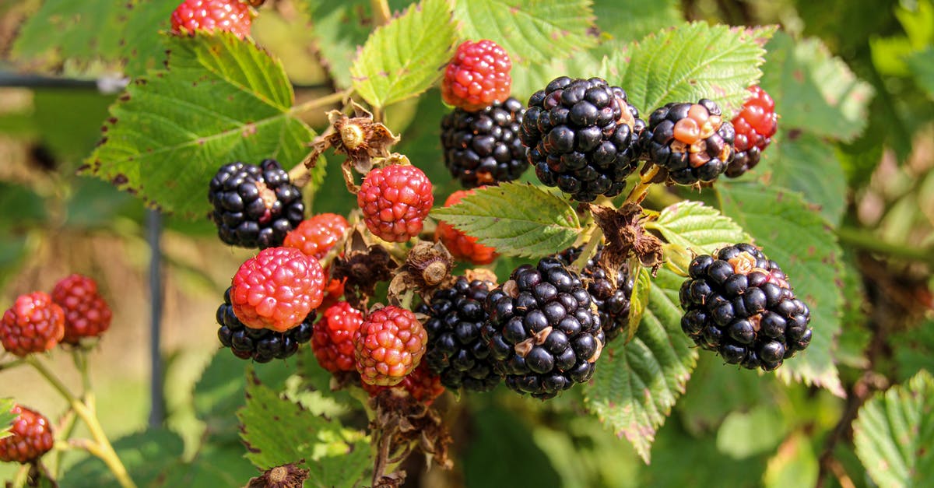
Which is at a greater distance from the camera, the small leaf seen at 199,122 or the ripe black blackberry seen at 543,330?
The small leaf is further.

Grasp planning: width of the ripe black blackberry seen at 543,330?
That'd be about 2.2 cm.

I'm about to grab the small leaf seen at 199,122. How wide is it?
About 3.7 cm, judging by the image.

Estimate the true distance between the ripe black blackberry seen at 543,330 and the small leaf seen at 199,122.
Roughly 9.5 cm.

